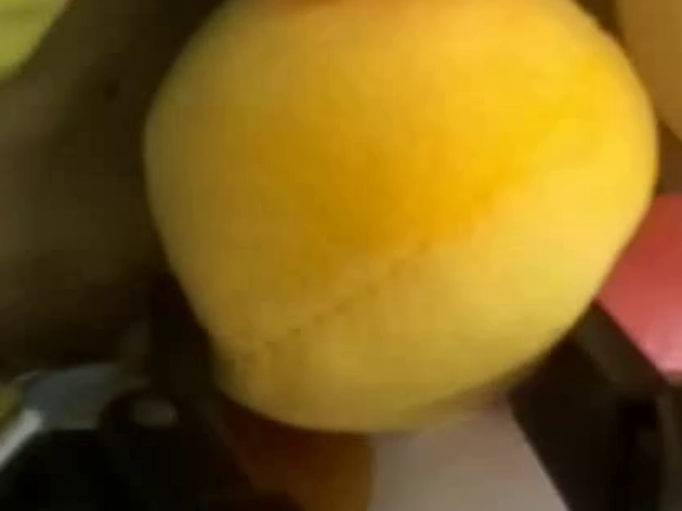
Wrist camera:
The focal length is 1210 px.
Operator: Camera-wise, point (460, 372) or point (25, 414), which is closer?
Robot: point (25, 414)
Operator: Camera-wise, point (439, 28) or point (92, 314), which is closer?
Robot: point (439, 28)
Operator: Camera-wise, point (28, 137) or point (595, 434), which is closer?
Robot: point (595, 434)
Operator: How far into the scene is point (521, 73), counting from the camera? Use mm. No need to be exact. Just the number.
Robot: 131
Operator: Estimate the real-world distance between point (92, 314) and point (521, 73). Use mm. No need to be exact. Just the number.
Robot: 81
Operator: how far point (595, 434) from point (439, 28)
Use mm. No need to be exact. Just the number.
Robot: 47
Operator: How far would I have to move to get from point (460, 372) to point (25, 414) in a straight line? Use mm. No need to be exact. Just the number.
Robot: 49
